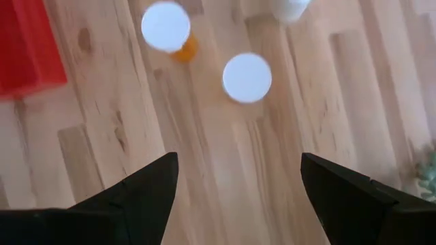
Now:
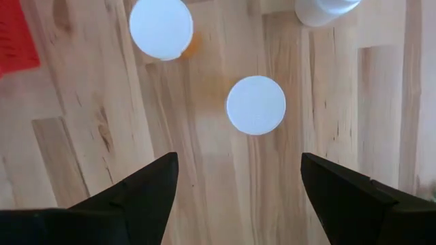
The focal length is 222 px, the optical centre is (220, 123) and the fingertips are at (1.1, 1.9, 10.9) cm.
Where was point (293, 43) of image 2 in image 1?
[274, 38]
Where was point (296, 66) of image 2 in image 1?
[279, 55]
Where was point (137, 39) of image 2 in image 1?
[147, 38]
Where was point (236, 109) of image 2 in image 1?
[232, 82]
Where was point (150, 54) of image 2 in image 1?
[159, 47]
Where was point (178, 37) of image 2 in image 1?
[179, 31]
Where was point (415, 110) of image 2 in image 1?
[389, 80]
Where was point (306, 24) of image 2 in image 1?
[281, 20]
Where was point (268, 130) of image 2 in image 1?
[261, 97]
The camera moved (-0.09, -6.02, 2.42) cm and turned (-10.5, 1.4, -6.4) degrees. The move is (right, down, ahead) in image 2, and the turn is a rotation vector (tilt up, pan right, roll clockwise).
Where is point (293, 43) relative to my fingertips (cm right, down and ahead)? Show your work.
In image 1: (274, 38)
Lens distortion: small
Without the rotation = (274, 38) rotated by (10.5, -1.4, 6.4) degrees = (285, -5)
Shift in y = -5 - 43 = -48 px
Pixels from centre = -5 - 123 = -128 px
Depth = (focal length · move down - pixels from centre · move ahead) / shift = (222 · (-6.02) - (-128) · 2.42) / (-48) = (-1336.44 - (-309.76)) / (-48) = -1026.68 / (-48) = 21.4 cm
Right of the camera = (x - centre x) · depth / focal length = (293 - 220) · 21.4 / 222 = 7.0 cm
Down from the camera = (y - centre y) · depth / focal length = (43 - 123) · 21.4 / 222 = -7.7 cm
From the fingertips = (right, down, depth) - fingertips = (7.0, -7.7, 21.4) - (1.1, 1.9, 10.9) = (5.9, -9.6, 10.5) cm
Is that point where the fingertips would close? no
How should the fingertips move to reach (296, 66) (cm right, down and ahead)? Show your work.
In image 1: (279, 55)
Lens distortion: small
Without the rotation = (279, 55) rotated by (10.5, -1.4, 6.4) degrees = (287, 16)
Shift in y = 16 - 66 = -50 px
Pixels from centre = 16 - 123 = -107 px
Depth = (focal length · move down - pixels from centre · move ahead) / shift = (222 · (-6.02) - (-107) · 2.42) / (-50) = (-1336.44 - (-258.94)) / (-50) = -1077.5 / (-50) = 21.6 cm
Right of the camera = (x - centre x) · depth / focal length = (296 - 220) · 21.6 / 222 = 7.4 cm
Down from the camera = (y - centre y) · depth / focal length = (66 - 123) · 21.6 / 222 = -5.5 cm
From the fingertips = (right, down, depth) - fingertips = (7.4, -5.5, 21.6) - (1.1, 1.9, 10.9) = (6.3, -7.4, 10.7) cm
Is that point where the fingertips would close? no
